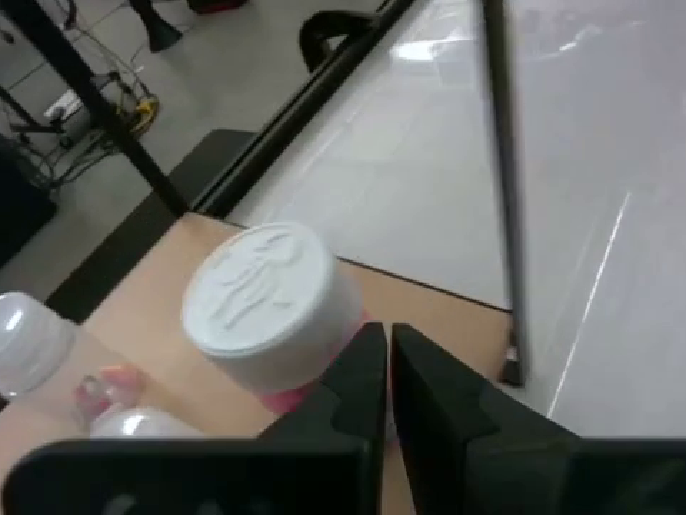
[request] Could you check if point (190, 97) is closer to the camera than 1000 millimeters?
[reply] no
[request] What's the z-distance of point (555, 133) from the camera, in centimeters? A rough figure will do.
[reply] around 27 centimeters
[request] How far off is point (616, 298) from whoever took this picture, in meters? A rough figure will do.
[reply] around 0.20 meters
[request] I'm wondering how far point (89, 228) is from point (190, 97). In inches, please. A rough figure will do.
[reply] around 36 inches
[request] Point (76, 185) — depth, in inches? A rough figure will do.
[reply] around 93 inches
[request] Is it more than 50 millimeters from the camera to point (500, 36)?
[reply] yes
